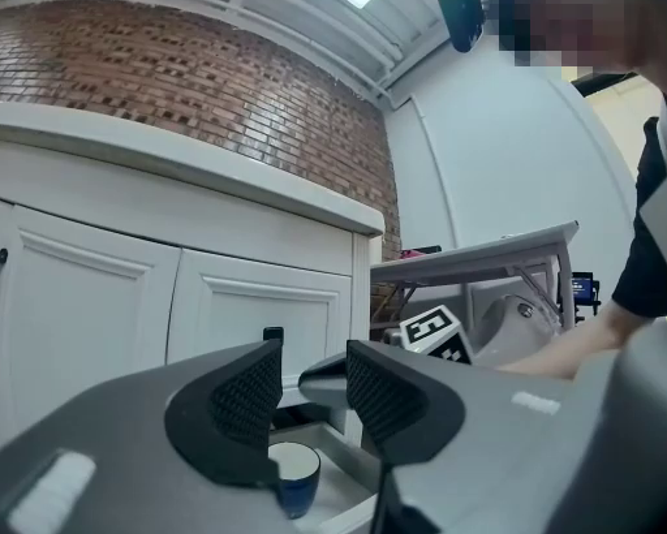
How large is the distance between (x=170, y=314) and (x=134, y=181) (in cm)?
18.9

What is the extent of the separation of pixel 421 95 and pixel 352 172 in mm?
1171

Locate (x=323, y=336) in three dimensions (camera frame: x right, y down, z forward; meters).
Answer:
(-0.016, 0.121, 0.331)

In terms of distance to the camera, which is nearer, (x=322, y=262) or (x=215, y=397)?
(x=215, y=397)

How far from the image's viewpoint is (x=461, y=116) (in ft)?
3.595

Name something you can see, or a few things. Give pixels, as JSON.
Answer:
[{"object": "cup", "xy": [296, 477]}]

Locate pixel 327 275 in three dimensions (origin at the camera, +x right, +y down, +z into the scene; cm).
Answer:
(-1.0, 1.5, 34.7)

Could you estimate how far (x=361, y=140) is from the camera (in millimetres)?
1321

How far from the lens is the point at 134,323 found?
16.6 cm

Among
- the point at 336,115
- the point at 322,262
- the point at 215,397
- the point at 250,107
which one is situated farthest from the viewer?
the point at 336,115

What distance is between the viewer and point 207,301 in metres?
0.225

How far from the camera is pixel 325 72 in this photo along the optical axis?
3.993 feet

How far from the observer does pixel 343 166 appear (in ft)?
3.723

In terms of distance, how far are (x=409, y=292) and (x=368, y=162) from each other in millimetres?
950

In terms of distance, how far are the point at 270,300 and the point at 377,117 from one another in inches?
79.18

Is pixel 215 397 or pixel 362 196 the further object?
pixel 362 196

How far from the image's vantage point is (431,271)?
2.037ft

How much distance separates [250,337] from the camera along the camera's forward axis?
25.7 cm
